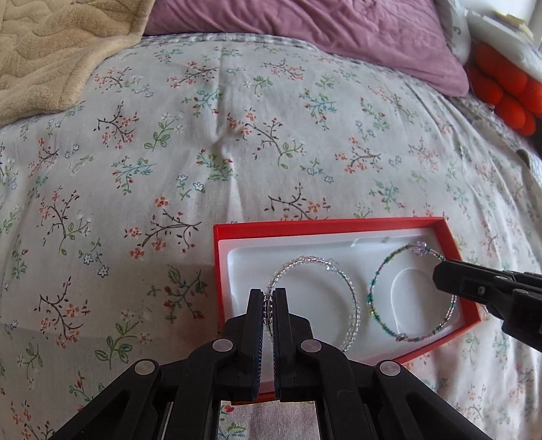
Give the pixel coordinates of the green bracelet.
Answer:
[376,287]

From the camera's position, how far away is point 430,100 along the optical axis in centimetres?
34.5

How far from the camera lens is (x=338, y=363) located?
0.068 metres

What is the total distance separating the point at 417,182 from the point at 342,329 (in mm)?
214

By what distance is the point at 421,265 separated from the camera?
16.9 cm

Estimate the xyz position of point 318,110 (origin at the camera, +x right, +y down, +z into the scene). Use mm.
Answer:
(54, -135, 261)

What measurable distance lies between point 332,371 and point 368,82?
38.0 cm

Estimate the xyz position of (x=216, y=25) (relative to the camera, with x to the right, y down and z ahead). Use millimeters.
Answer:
(-106, -387, 351)

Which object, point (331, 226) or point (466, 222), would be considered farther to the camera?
point (466, 222)

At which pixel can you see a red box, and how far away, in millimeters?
(305,225), 146 millimeters

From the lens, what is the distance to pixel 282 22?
361 millimetres

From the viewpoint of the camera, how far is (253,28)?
36.3 cm

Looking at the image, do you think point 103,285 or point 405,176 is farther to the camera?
point 405,176

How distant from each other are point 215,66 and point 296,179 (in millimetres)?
179

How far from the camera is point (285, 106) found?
25.2cm

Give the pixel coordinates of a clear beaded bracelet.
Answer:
(353,305)

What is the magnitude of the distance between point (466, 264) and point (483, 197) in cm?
26.4

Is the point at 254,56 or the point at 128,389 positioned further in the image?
the point at 254,56

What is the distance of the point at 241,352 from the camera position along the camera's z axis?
75 mm

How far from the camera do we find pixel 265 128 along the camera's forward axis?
242 millimetres
